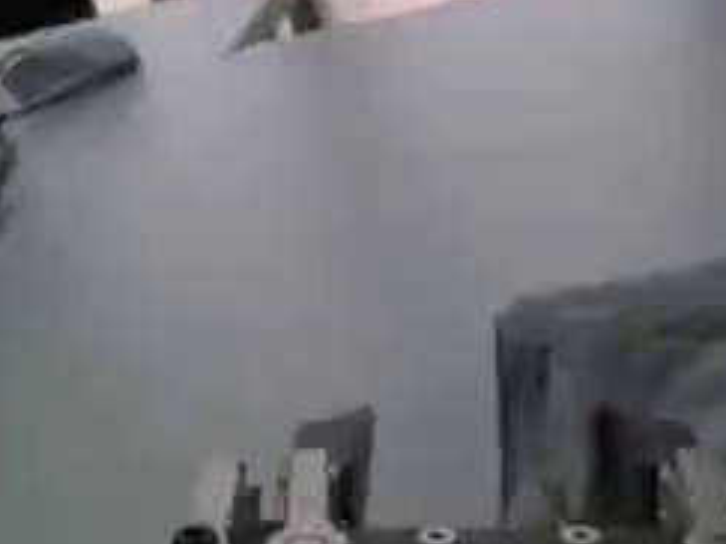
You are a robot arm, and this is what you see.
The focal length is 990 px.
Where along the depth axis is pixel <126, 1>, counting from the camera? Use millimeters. 1867 mm.
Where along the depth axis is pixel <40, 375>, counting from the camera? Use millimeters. 396 mm.
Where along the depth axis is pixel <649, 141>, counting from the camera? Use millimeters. 396 mm.
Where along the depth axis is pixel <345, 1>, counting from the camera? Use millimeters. 1853 mm.
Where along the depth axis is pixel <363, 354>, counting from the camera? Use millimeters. 337 mm.
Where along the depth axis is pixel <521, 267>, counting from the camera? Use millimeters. 348 mm.
